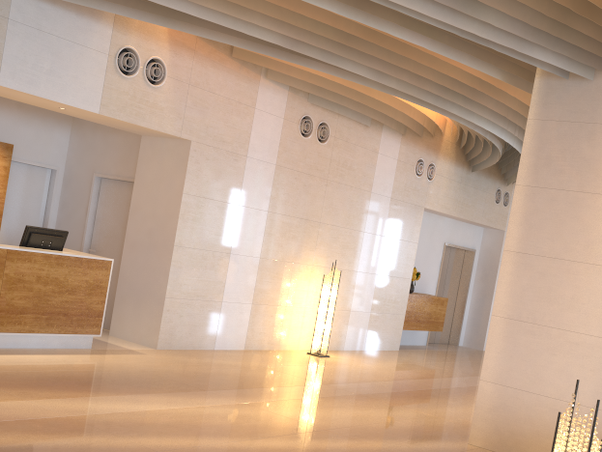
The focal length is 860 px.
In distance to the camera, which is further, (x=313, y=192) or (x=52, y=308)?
(x=313, y=192)

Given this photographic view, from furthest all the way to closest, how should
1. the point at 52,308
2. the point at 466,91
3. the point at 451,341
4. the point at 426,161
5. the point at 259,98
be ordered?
the point at 451,341 → the point at 426,161 → the point at 259,98 → the point at 466,91 → the point at 52,308

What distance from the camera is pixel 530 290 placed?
7.75 meters

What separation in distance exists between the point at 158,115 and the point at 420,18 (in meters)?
4.32

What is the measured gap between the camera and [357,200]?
44.6 ft

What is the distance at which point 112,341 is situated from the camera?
1075 centimetres

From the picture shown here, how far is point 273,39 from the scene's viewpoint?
8671mm

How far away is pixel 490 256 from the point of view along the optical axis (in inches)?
712

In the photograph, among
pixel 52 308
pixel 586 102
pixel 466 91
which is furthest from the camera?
pixel 466 91

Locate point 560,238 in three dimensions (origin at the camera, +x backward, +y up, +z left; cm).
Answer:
(-763, -10, -236)

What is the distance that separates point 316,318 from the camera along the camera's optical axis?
12.6 m

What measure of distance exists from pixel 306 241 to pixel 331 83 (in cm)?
233

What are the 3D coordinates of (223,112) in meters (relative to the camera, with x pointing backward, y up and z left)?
(-11.08, 1.42, 0.96)

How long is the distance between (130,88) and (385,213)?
561cm

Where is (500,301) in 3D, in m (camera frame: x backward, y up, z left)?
(-7.91, -0.71, -1.87)

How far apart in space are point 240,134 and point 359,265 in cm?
356

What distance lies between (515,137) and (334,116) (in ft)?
8.77

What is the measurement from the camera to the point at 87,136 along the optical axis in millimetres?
12245

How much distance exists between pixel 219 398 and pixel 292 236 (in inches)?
177

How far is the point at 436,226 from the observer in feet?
54.6

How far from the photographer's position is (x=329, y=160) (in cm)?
1289

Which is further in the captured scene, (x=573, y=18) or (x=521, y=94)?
(x=521, y=94)

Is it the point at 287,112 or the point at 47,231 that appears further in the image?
the point at 287,112
